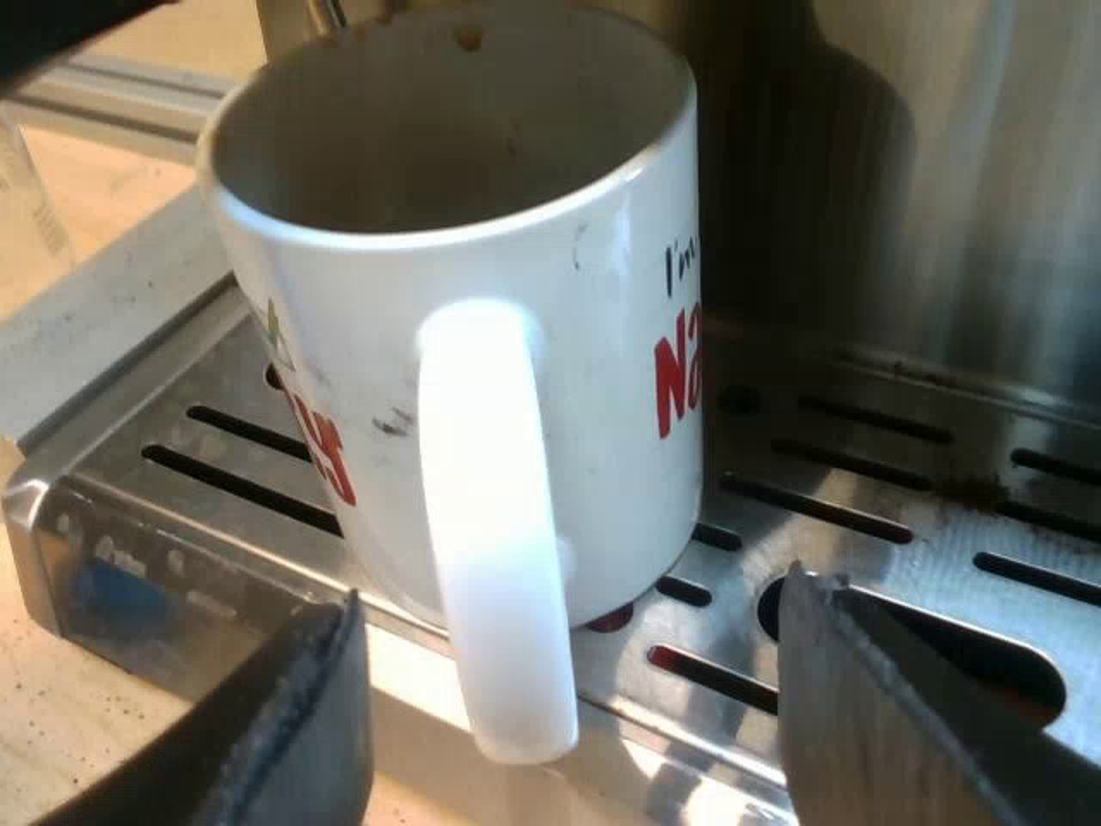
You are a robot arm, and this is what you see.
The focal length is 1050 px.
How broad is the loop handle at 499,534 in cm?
Around 1.7 centimetres.
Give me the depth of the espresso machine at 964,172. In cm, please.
Around 22.1 centimetres.
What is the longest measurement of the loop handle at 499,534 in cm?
Around 6.8 centimetres.
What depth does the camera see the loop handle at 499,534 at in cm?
Around 13.9 centimetres.
